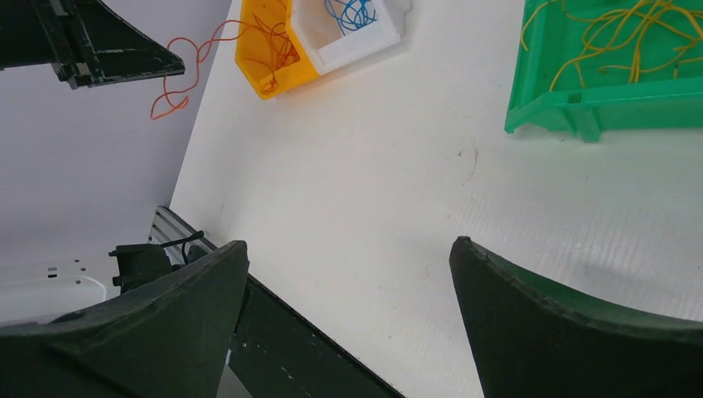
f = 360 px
Q: distance from camera to the spot at 314,331? (in mm)
A: ~421 mm
Q: The green tray at 614,103 — depth? (in mm)
A: ~199 mm
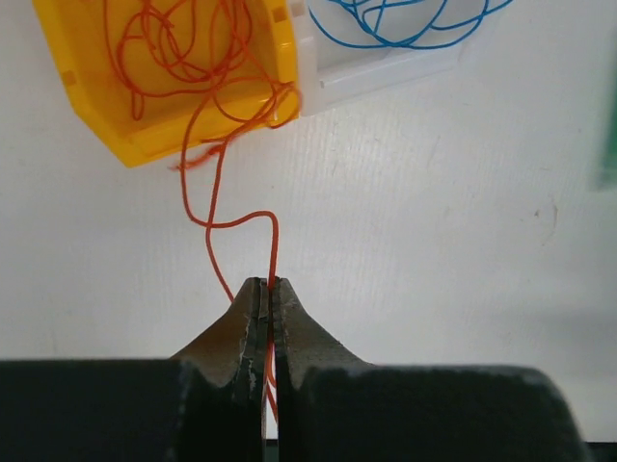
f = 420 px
Q: distance from camera to the spot at 214,94? (in mm)
A: ~265 mm
Q: The orange bin at 152,144 — depth? (in mm)
A: ~258 mm
